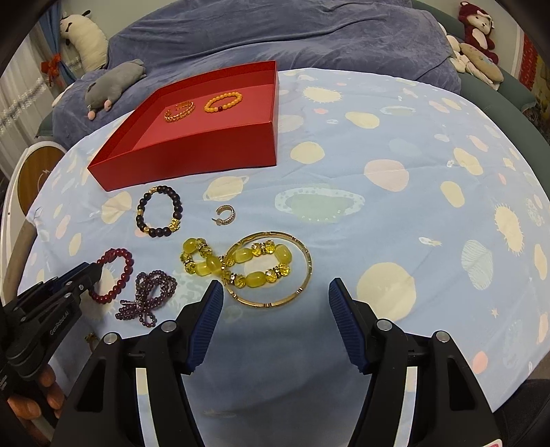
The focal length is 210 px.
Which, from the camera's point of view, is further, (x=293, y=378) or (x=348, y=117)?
(x=348, y=117)

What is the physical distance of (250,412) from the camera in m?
0.095

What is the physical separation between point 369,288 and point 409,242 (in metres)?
0.051

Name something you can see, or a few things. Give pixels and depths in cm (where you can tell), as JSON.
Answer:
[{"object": "blue patterned cloth", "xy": [395, 131], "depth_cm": 21.5}, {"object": "gold bangle", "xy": [310, 267]}]

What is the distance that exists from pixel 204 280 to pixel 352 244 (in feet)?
0.360

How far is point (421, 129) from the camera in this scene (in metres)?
0.216

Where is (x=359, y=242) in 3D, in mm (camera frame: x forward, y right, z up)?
(147, 60, -8)

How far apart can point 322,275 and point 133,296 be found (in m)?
0.151

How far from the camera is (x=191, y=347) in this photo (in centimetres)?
6.7

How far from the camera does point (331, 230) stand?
0.508 feet

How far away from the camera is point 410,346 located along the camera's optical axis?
0.063m

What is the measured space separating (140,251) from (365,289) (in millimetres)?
187

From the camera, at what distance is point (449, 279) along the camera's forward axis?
0.120 meters

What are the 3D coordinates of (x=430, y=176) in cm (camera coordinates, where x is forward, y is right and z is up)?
(17.2, 15.8, 5.6)

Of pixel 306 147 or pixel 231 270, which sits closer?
pixel 231 270

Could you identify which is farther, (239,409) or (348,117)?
(348,117)

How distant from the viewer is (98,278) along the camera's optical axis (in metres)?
0.151

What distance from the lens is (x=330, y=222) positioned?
0.518 feet
